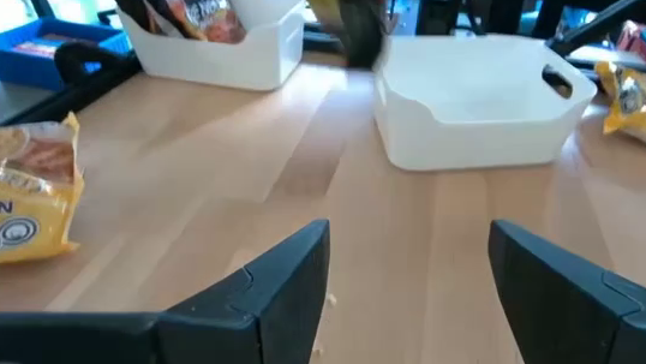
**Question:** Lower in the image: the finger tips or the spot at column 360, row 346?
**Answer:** The spot at column 360, row 346.

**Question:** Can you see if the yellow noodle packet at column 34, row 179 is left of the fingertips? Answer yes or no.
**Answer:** Yes.

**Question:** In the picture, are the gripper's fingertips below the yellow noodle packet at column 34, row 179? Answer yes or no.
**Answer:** Yes.

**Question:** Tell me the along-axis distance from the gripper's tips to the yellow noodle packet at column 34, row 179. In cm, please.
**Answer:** Approximately 16 cm.

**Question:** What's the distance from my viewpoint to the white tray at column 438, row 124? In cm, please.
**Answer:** Approximately 33 cm.

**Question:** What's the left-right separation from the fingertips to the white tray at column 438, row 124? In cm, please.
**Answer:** 5 cm to the right.

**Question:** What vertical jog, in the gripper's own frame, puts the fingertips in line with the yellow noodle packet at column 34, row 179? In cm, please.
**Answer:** 5 cm down.

